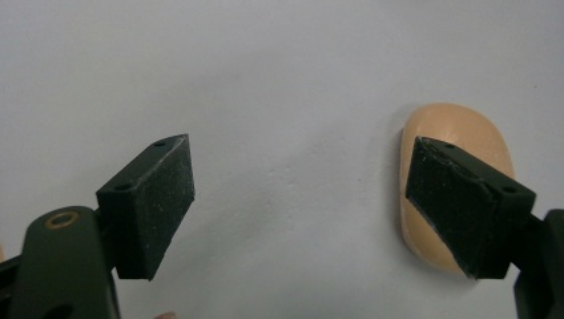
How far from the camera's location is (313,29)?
0.201 m

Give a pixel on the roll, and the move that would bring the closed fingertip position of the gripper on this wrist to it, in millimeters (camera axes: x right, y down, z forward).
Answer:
(458, 133), offset (91, -10, 49)

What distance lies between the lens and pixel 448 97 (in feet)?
0.629

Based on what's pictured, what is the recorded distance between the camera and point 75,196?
0.138 metres

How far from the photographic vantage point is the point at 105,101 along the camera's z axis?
0.521 ft

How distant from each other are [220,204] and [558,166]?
209 millimetres

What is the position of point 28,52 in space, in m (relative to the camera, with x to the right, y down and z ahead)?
(-0.146, -0.062, 0.165)

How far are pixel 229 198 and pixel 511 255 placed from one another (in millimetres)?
113

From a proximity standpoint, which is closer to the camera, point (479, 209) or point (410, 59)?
point (479, 209)

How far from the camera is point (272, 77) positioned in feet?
0.591

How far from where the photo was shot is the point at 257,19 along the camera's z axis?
0.650 ft

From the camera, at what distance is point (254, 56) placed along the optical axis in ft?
0.607

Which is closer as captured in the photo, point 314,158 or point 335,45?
point 314,158

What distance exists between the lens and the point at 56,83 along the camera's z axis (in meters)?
0.160

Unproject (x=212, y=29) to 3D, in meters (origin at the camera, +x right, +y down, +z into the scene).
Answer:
(-0.046, -0.086, 0.189)

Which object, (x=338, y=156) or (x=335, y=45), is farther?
(x=335, y=45)

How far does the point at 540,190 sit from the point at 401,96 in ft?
0.327
